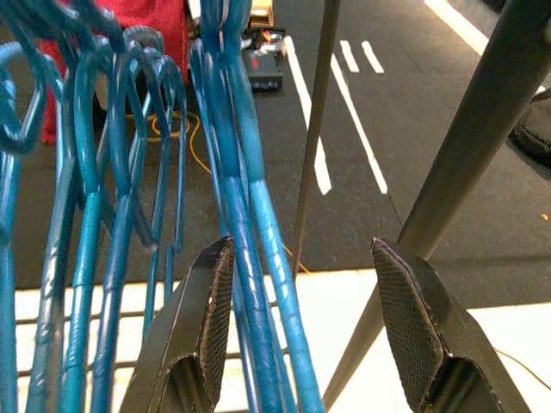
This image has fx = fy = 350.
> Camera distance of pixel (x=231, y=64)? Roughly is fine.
approx. 5 inches
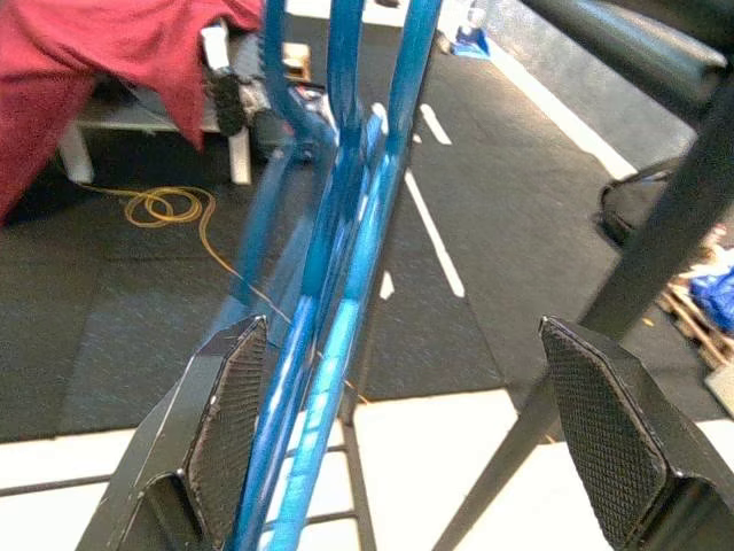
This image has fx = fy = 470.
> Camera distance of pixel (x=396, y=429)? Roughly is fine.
approx. 36 inches
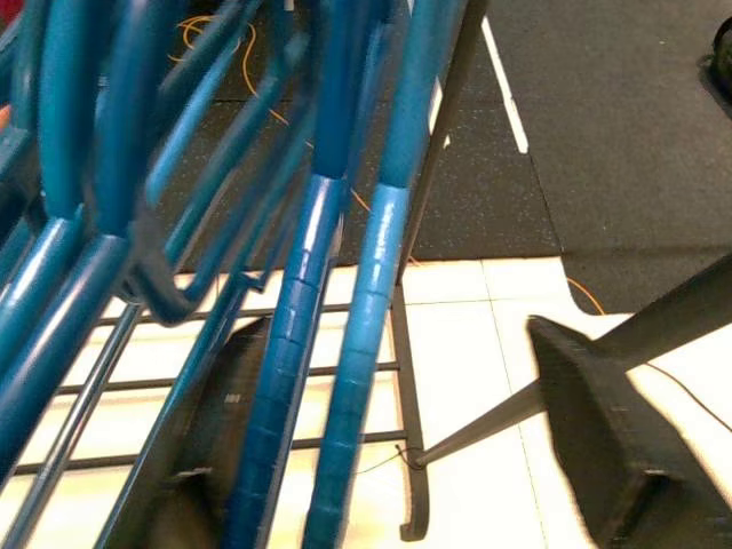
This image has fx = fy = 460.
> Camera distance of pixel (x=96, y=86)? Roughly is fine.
approx. 3 inches
